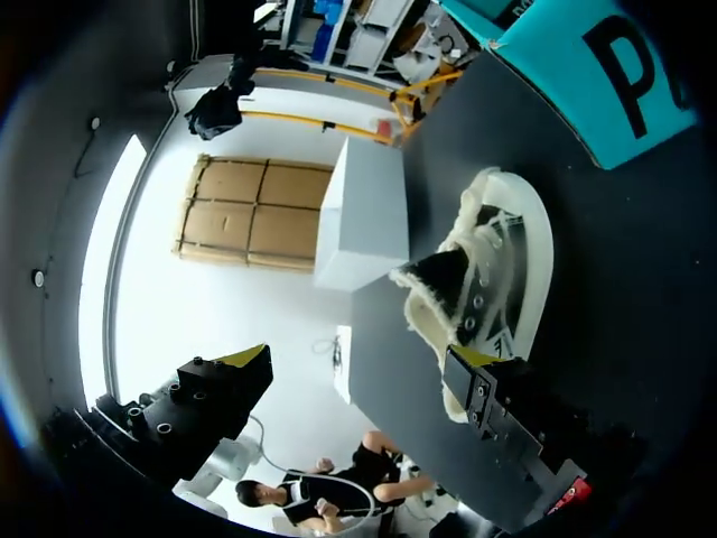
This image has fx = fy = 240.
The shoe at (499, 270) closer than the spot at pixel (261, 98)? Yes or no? yes
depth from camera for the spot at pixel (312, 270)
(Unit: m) The depth is 1.518 metres.
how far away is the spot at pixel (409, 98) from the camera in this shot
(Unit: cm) 182.0 centimetres.
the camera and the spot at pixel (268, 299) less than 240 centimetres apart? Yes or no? yes
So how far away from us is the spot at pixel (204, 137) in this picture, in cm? Approximately 113.8 centimetres.
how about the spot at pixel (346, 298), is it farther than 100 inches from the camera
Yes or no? no
